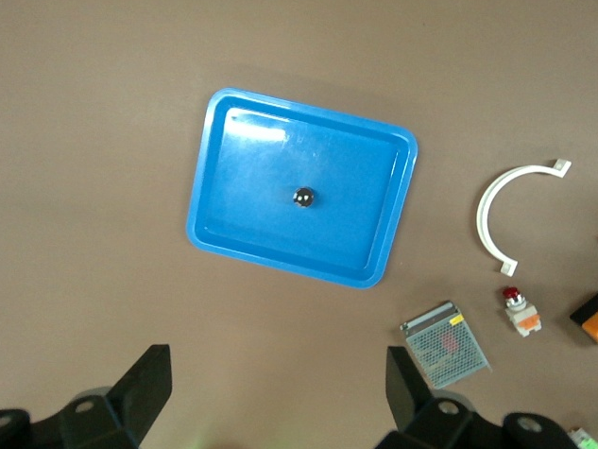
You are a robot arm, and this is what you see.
Prompt: Could you work out the distance between the surface at x=316, y=100 and the surface at x=241, y=40 (mm)? Just the number.
Response: 152

Prompt: Estimate how far from the lens the surface at x=94, y=31 is. (in mm) Just the number.
Response: 592

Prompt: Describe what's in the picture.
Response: A wrist camera view of a tan surface with a blue rectangular tray holding a shiny metal ball, a white curved bracket, a perforated metal box and a few small parts to the right, and two black gripper fingers at the bottom.

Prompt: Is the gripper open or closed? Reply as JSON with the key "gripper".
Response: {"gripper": "open"}

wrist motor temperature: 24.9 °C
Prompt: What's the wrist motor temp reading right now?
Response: The wrist motor temperature reads 24.9 °C.

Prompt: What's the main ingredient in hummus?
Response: Chickpeas

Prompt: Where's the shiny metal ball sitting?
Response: It's in the blue tray.

